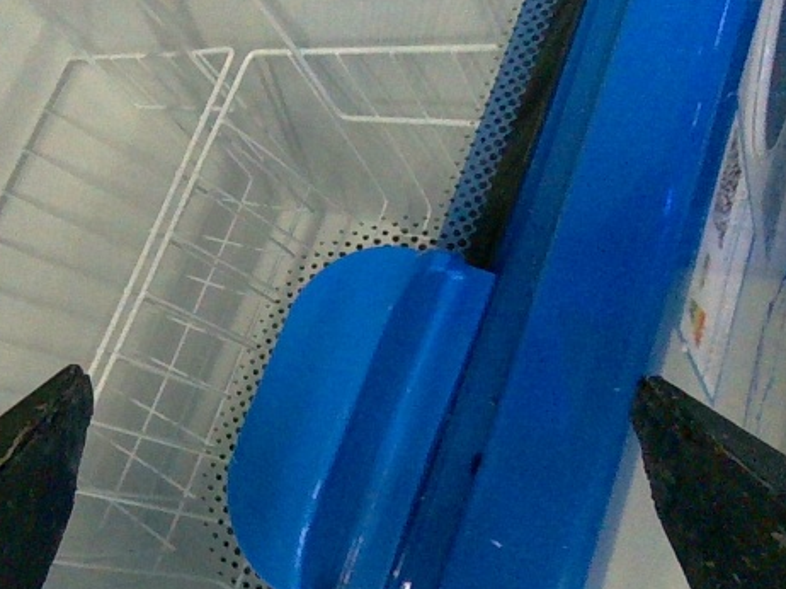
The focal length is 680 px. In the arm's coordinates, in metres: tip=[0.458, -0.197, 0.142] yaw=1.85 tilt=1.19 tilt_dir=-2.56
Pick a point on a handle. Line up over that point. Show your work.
Handle: at (353, 429)
Going straight down, the gripper lands at: (466, 456)
Gap right in the picture ≈ -0.016 m
Gap up in the picture ≈ 0.005 m
Picture right, in the arm's axes = (cos(yaw), sin(yaw)) = (cos(1.85), sin(1.85)) = (-0.276, 0.961)
Picture up, in the arm's axes = (-sin(yaw), cos(yaw)) = (-0.961, -0.276)
Move = gap right · picture right + gap up · picture up = -0.016 · (-0.276, 0.961) + 0.005 · (-0.961, -0.276) = (0.000, -0.017) m
New position = tip + move = (0.458, -0.197) + (0.000, -0.017) = (0.458, -0.214) m
Length of the move = √(0.000² + (-0.017)²) = 0.017 m
Lined up before the move (within 0.02 m)? 0.017 < 0.02, so yes
